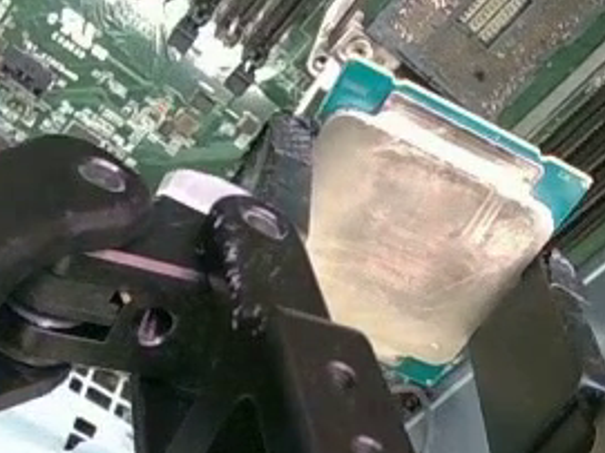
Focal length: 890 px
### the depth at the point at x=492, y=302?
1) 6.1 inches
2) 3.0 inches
1) 6.1 inches

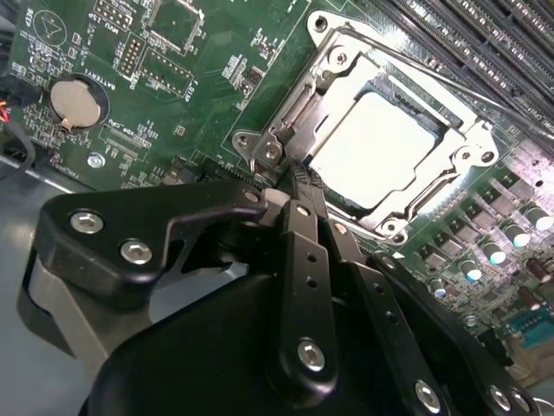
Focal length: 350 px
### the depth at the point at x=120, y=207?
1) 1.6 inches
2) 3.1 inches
2) 3.1 inches

